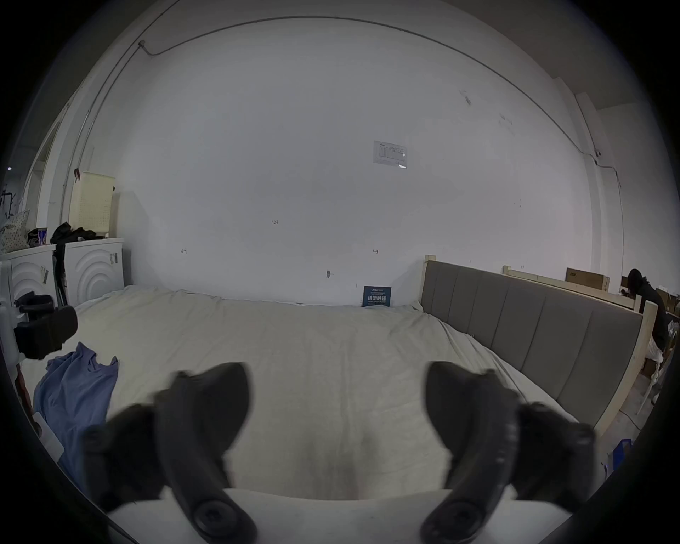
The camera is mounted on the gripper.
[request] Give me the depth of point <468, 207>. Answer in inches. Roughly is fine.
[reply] approx. 48in
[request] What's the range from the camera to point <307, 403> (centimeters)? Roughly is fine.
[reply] approx. 39cm
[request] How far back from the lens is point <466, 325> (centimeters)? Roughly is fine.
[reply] approx. 70cm
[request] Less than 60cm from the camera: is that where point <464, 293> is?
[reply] no
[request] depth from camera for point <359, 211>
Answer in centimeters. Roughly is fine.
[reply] approx. 115cm
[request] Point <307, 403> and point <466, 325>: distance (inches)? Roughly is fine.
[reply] approx. 26in
